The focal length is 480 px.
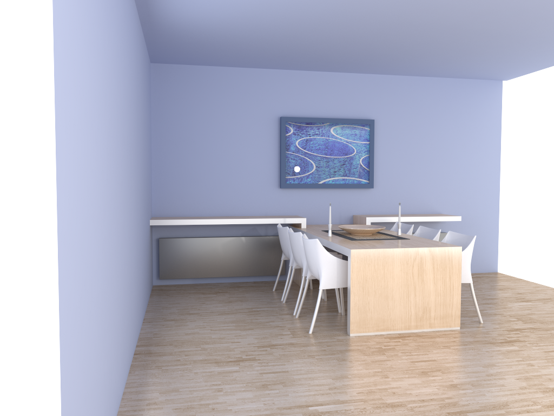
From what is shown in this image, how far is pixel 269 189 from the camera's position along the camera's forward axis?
6.14 meters

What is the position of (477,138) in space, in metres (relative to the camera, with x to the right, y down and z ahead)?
(2.79, -0.96, 6.67)

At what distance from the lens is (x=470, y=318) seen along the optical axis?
4.49 meters

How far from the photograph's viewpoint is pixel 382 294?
399cm

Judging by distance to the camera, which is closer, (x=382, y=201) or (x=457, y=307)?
(x=457, y=307)

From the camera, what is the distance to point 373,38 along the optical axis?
477 cm

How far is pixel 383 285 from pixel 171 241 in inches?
113

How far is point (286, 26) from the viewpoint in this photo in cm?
442

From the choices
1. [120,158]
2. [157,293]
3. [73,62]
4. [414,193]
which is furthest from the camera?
[414,193]

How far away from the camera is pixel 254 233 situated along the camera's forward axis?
6126mm

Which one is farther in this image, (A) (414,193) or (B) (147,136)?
(A) (414,193)

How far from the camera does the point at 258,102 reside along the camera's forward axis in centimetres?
605

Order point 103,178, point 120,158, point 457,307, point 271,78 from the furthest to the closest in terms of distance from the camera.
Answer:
point 271,78, point 457,307, point 120,158, point 103,178

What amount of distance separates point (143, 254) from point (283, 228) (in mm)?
1516

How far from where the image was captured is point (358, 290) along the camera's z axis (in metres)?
3.95

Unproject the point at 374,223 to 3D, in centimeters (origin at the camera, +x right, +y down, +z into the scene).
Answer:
(130, 21, 644)

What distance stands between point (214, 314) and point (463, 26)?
3544 millimetres

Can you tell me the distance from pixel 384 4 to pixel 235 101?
256 centimetres

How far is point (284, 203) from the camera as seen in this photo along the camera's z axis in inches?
243

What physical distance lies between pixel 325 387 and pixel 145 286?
241 centimetres

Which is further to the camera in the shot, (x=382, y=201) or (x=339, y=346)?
(x=382, y=201)

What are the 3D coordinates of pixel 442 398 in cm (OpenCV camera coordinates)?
(97, 112, 281)

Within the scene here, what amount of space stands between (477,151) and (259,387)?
200 inches
